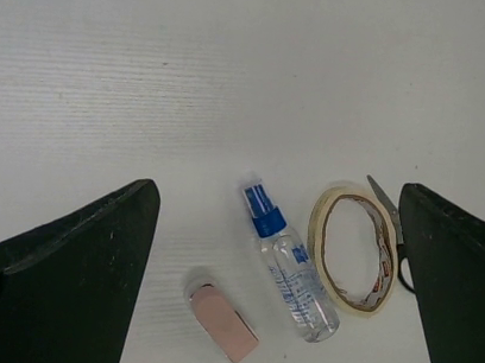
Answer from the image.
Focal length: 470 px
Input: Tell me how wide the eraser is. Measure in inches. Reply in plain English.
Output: About 0.9 inches.
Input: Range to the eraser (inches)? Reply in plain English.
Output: It's 12.5 inches away.
